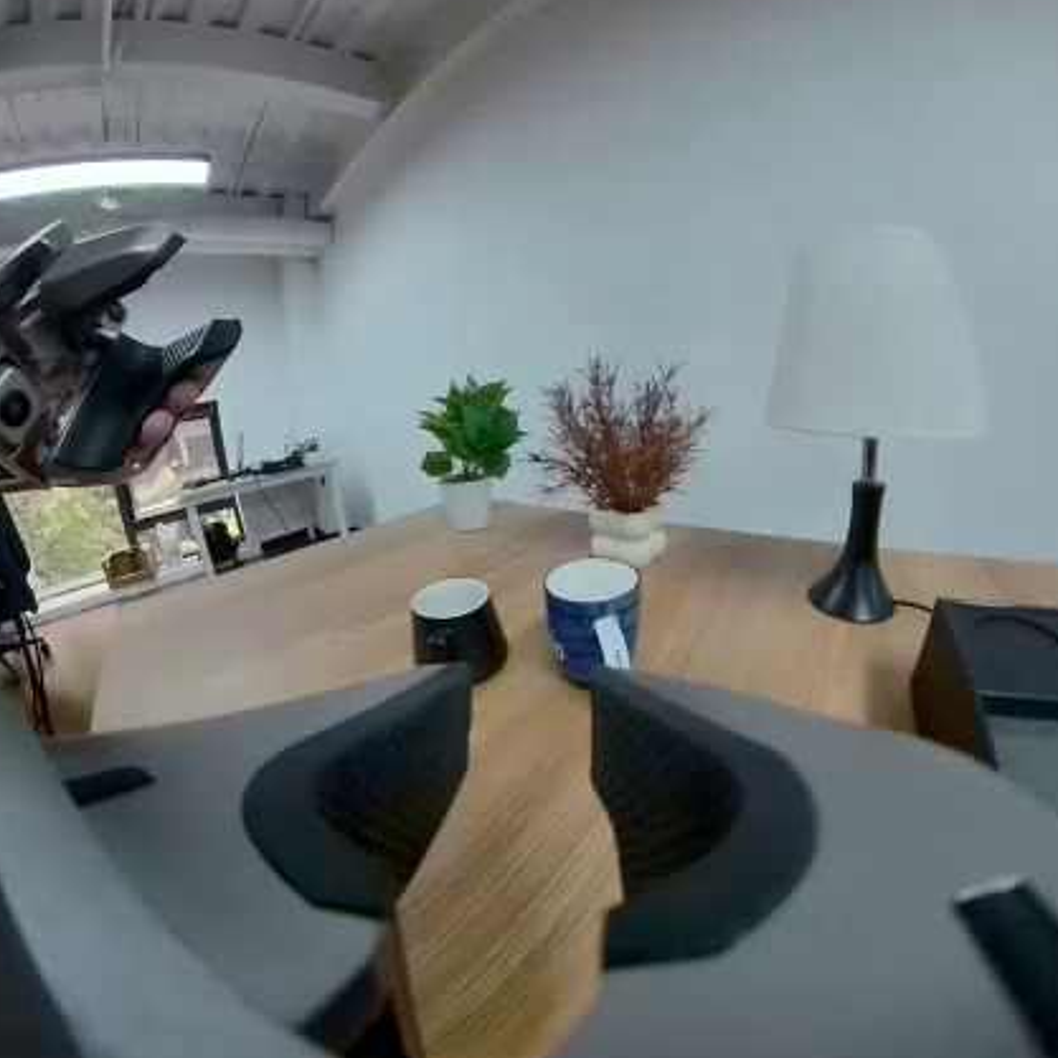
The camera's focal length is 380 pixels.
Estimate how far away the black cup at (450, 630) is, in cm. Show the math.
Actual span ≈ 7.7 cm
Endpoints: (412, 630), (501, 630)
Apparent span = 501 - 412 = 89 px
Depth = focal length * actual span / apparent span = 380 * 7.7 / 89 = 32.9 cm
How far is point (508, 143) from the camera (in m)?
1.188
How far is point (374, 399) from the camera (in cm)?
226.4
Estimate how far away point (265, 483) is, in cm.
214.7
